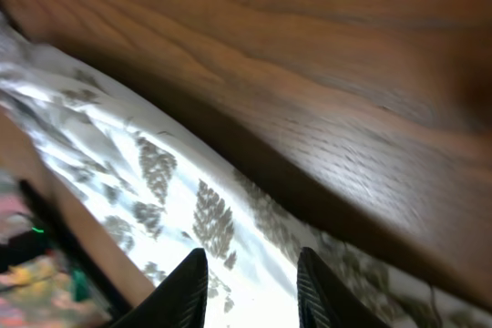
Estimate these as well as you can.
Tell me if the tool tip is pointed at the fabric @ (235, 221) with no more than 30 millimetres of miss.
A) Yes
B) No
B
How far forward until the jaws are level with the fabric @ (235, 221)?
A) 161 millimetres
B) 21 millimetres
C) 82 millimetres
D) 42 millimetres
C
